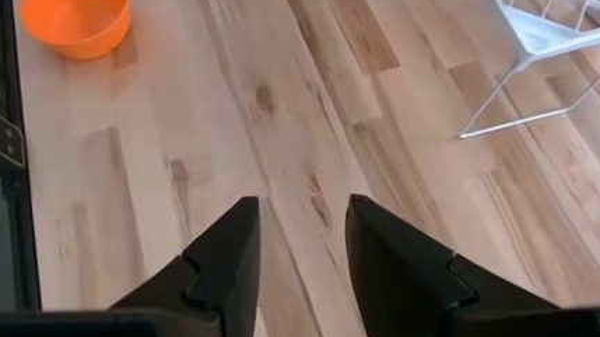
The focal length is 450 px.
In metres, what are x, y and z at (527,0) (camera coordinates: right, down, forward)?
(0.262, -0.194, 0.528)

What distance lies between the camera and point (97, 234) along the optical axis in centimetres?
41.6

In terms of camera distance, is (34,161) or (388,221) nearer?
(388,221)

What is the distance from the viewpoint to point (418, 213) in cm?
43.5

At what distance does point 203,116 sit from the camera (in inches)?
18.29

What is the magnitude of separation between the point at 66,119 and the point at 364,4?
356 mm

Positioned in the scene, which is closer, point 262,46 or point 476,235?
point 476,235

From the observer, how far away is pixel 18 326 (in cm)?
3.4

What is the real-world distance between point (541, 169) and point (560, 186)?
0.070 ft

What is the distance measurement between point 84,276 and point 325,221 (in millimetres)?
224

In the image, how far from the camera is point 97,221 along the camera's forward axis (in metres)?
0.420

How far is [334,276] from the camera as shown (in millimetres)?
411

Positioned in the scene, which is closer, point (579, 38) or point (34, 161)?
point (579, 38)

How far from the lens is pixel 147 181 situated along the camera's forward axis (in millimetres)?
437

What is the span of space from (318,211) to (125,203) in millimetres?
184

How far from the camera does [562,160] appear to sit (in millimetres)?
459

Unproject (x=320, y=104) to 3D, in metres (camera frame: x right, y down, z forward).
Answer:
(0.021, -0.068, 0.475)

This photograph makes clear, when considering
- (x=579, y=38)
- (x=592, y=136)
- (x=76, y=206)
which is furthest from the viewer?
(x=592, y=136)

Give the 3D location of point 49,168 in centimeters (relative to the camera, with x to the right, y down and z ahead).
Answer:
(-25.1, 0.0, 43.7)

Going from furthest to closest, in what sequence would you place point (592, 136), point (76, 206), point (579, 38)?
point (592, 136)
point (76, 206)
point (579, 38)

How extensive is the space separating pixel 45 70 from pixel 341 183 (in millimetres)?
348

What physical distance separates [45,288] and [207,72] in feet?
0.864

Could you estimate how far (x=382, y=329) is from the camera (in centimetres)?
8.6
